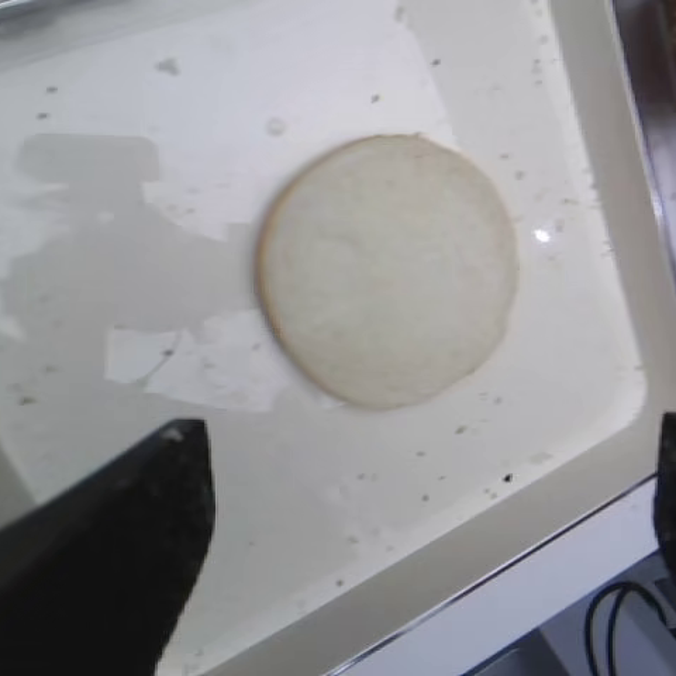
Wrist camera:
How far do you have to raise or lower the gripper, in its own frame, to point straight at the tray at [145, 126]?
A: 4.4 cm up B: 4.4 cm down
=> A
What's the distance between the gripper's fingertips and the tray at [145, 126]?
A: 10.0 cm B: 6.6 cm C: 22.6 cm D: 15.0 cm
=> D
